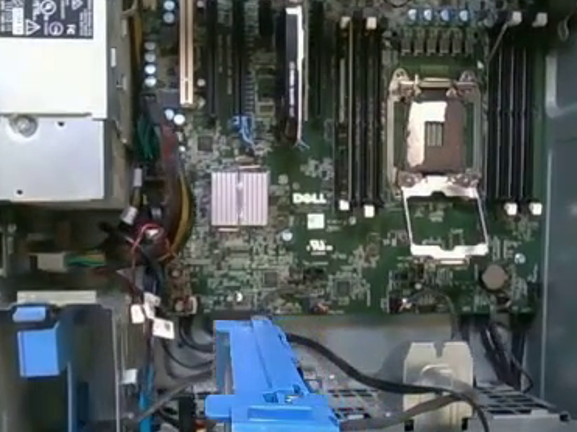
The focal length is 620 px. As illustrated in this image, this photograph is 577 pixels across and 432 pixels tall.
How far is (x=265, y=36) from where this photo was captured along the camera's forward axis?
50.1 cm

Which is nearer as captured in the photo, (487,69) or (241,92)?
(241,92)

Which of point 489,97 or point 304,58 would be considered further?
point 489,97

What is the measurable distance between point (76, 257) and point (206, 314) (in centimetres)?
12.8

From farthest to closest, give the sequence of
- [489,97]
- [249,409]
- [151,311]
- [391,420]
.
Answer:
[489,97]
[151,311]
[391,420]
[249,409]

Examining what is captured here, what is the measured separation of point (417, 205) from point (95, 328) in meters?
0.27

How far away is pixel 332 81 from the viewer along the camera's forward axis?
50.7 centimetres

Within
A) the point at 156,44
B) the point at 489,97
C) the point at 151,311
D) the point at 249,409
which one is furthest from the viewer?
the point at 489,97

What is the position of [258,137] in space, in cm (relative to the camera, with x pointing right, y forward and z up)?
(-2.4, 49.5, 6.1)

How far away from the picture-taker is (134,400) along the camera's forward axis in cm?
38.9

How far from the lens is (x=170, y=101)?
0.48 metres

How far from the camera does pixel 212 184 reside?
48.2cm

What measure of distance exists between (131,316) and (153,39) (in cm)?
21.6

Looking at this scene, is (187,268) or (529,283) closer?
(187,268)

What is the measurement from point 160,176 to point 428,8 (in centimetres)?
25.3

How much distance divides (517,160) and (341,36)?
0.573ft

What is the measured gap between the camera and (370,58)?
0.51 m

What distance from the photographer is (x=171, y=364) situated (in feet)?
1.59

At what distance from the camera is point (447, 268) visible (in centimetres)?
51.7

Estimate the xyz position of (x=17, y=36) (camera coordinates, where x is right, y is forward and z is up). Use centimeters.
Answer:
(-14.5, 32.6, 9.7)

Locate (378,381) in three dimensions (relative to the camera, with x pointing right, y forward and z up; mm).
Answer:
(64, 443, -119)

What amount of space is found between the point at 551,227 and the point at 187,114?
30.7 centimetres

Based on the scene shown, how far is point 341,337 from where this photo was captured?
0.51m
